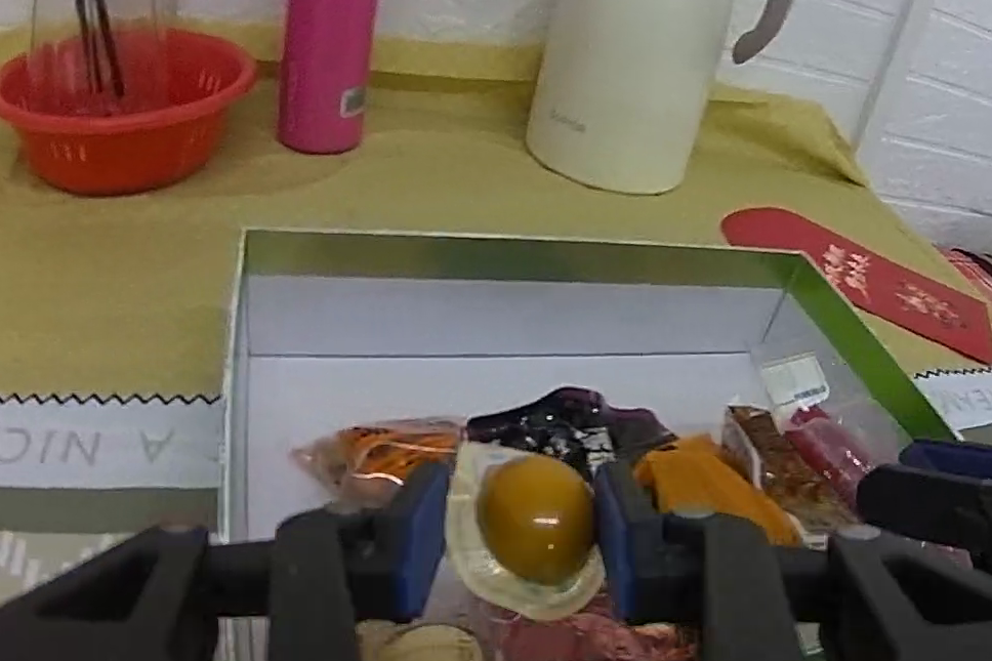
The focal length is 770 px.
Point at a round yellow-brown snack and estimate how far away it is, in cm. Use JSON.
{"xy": [534, 509], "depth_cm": 13.8}
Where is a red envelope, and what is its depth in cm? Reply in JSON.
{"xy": [893, 292], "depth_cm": 52.6}
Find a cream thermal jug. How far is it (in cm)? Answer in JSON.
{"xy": [636, 34], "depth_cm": 50.6}
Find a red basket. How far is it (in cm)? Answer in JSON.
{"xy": [85, 154], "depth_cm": 37.9}
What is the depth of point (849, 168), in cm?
70.1
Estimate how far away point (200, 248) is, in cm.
39.0
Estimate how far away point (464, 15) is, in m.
0.577
